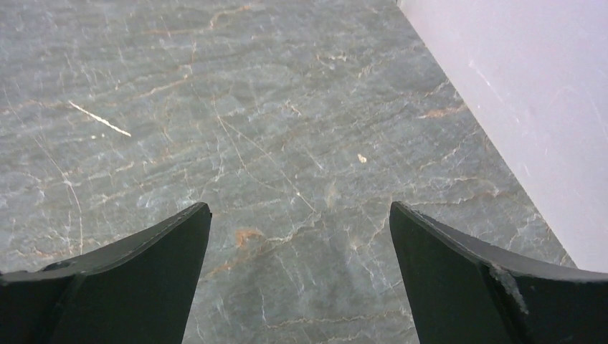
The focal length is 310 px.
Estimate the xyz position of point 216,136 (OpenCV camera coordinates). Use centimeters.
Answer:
(-7.6, -3.2, 27.1)

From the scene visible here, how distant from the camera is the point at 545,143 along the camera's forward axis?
29.4 cm

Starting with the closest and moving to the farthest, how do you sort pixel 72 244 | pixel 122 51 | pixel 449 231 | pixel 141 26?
1. pixel 449 231
2. pixel 72 244
3. pixel 122 51
4. pixel 141 26

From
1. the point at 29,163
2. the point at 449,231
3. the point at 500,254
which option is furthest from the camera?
the point at 29,163

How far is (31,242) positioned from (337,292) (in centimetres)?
20.3

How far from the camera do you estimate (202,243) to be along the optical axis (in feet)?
0.453

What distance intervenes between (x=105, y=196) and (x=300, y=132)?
0.540 feet

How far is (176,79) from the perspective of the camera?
305mm

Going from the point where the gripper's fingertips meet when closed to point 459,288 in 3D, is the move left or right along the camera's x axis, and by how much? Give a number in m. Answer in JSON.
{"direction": "right", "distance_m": 0.045}

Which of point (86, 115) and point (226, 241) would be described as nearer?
point (226, 241)

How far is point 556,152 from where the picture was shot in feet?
0.935

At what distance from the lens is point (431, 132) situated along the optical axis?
0.315 meters

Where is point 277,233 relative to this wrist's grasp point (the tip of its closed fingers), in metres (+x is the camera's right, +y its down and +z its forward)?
(-0.017, 0.027, 0.078)

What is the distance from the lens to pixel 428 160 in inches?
11.50

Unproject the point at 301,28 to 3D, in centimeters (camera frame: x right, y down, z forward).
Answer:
(-0.1, -18.3, 38.9)

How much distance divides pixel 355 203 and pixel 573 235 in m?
0.189

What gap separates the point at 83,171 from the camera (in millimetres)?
233

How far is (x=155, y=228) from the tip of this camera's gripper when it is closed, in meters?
0.065

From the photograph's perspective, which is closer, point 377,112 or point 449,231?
point 449,231

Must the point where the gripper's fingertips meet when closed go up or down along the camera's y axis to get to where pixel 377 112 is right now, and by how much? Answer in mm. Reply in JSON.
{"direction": "up", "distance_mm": 80}

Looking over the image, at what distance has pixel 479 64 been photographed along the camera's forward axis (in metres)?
0.357

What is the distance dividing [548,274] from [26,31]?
448 mm

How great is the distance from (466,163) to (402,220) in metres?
0.203

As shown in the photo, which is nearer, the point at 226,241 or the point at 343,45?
the point at 226,241

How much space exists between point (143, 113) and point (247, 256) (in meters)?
0.163

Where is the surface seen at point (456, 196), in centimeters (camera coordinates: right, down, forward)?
(13.6, 2.0, 27.3)

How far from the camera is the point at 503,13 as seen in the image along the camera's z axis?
32.5 centimetres
